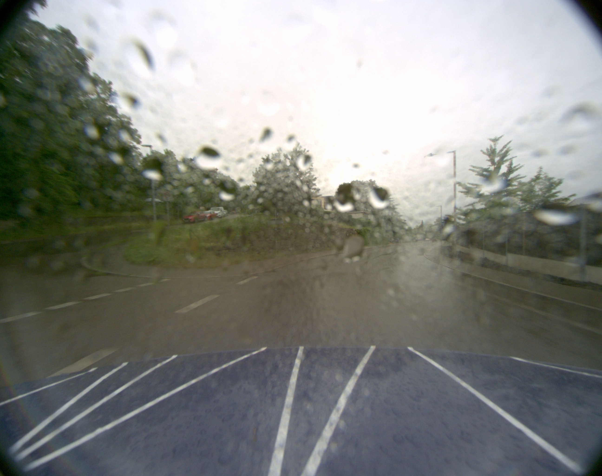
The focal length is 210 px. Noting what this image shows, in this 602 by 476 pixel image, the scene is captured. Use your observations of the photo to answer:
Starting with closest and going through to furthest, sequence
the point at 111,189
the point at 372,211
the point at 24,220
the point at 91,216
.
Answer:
the point at 24,220, the point at 91,216, the point at 111,189, the point at 372,211

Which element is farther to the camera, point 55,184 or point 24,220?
point 55,184

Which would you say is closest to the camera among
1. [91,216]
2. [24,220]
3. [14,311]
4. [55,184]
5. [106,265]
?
[14,311]

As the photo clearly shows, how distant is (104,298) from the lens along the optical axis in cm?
573

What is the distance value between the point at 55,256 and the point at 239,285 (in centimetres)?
1049

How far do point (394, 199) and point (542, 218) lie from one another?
2531 inches

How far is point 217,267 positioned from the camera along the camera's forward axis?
10429 millimetres

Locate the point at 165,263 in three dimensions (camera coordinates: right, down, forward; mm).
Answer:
(-6029, 1041, 9326)

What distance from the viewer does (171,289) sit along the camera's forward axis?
6.82 meters

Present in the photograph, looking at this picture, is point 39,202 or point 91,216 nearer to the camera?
point 39,202

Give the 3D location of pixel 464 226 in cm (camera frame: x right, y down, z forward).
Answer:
(1482, -126, 1933)

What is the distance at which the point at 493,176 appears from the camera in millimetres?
17516

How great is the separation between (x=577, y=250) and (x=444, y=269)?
18.6 feet

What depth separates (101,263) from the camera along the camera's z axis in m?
9.31

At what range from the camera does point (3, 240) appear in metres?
12.6

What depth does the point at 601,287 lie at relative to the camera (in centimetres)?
645

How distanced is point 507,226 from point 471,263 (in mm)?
4220

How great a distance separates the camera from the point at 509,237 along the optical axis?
10587 millimetres

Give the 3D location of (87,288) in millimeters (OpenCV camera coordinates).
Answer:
(-6605, 1480, 6500)

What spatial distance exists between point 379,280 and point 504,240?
25.6 feet

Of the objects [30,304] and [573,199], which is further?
[573,199]

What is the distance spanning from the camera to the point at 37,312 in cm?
455

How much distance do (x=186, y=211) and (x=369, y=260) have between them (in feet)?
87.0
